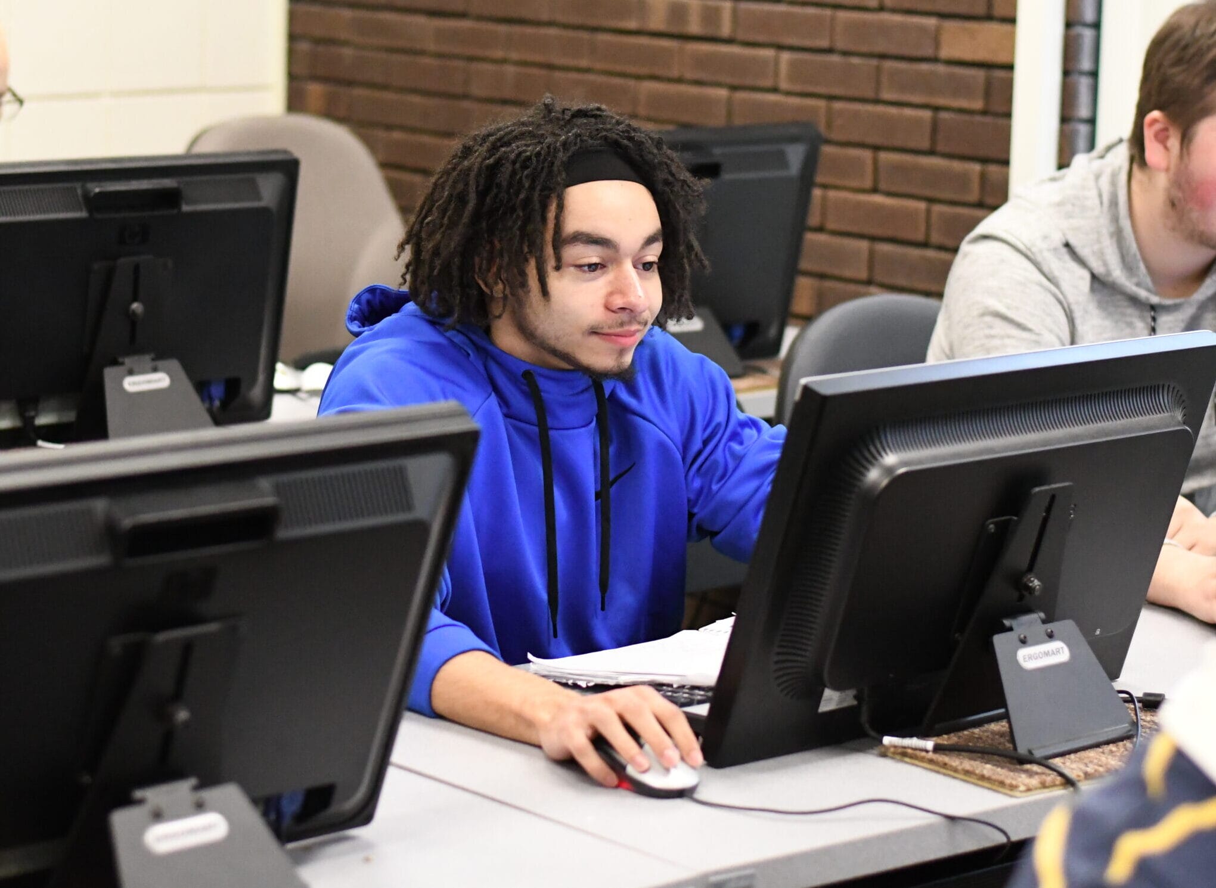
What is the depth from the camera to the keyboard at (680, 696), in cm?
364.5
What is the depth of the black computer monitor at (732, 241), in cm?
483.3
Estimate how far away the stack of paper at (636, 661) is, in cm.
370.6
